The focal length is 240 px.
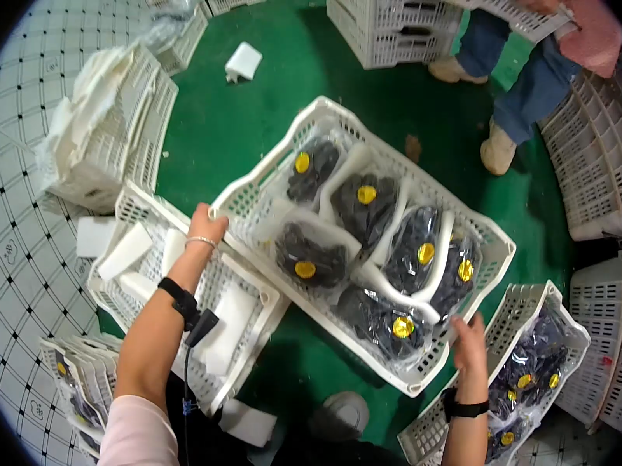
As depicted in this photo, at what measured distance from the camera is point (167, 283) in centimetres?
29.7

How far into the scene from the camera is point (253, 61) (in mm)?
651

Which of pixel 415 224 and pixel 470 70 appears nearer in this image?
pixel 415 224

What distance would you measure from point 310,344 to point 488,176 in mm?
648

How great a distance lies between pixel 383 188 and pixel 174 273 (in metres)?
0.396

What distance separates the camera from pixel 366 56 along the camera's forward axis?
0.598 meters

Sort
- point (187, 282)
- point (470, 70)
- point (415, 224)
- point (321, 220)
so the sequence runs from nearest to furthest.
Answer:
point (187, 282), point (415, 224), point (321, 220), point (470, 70)

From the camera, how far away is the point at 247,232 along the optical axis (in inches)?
20.31

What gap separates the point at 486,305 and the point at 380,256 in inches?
13.73

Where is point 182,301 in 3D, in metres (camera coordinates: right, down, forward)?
(-0.182, 0.097, 0.293)

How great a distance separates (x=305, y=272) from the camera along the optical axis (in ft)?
1.434

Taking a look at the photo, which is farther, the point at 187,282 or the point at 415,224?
the point at 415,224

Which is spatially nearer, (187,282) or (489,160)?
(187,282)

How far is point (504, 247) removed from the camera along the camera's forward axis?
350 mm

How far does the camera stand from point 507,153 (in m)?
0.470

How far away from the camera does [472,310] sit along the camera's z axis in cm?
35.8

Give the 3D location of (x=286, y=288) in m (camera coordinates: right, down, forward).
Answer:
(-0.043, 0.097, 0.407)

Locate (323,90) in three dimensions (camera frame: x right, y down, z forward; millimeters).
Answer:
(34, -443, 647)

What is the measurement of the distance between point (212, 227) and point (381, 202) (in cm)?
31.2

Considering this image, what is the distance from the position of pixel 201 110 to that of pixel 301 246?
2.113 ft

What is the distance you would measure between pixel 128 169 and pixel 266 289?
1.786 ft

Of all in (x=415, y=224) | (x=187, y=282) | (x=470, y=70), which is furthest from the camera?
(x=470, y=70)

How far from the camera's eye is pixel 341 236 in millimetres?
455
